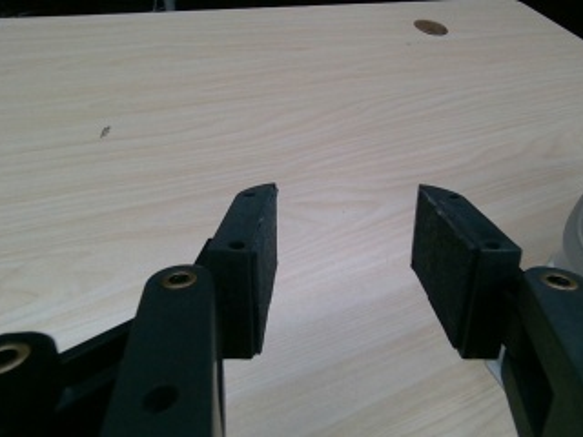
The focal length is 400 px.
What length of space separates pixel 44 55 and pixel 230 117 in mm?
201

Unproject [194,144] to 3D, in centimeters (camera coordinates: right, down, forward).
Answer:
(-8.2, -6.2, 34.1)

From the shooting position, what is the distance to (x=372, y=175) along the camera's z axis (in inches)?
13.28

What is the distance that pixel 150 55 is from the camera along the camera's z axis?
1.389 ft

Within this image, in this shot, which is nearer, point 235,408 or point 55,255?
point 235,408

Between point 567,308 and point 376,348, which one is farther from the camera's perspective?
point 376,348

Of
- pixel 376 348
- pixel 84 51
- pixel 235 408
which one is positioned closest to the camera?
pixel 235 408

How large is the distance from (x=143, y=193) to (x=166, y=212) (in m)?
0.03

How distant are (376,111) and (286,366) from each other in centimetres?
27.4

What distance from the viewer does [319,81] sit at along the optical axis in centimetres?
42.5

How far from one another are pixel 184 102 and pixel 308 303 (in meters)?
0.23

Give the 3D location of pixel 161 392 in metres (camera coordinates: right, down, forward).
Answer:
(-0.017, 0.023, 0.053)

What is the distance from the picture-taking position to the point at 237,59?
436 mm

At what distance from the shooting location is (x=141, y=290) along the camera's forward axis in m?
0.25

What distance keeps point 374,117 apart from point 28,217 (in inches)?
11.88

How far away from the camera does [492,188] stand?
0.34m

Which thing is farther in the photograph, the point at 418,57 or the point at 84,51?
the point at 418,57

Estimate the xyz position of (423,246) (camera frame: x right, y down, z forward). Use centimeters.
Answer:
(3.5, 0.8, 10.3)

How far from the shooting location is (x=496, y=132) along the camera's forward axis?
39.9 centimetres

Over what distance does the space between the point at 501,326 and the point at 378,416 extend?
16.2 centimetres

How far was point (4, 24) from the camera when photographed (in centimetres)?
43.3

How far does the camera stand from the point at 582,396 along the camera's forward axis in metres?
0.05

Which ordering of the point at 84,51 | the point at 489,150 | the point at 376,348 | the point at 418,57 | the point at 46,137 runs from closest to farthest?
the point at 376,348, the point at 46,137, the point at 489,150, the point at 84,51, the point at 418,57
